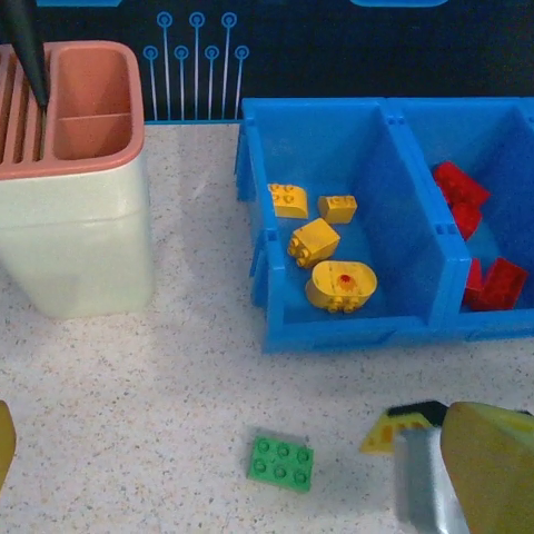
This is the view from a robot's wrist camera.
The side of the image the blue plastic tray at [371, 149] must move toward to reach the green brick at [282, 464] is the left.
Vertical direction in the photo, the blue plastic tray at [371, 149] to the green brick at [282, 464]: down.
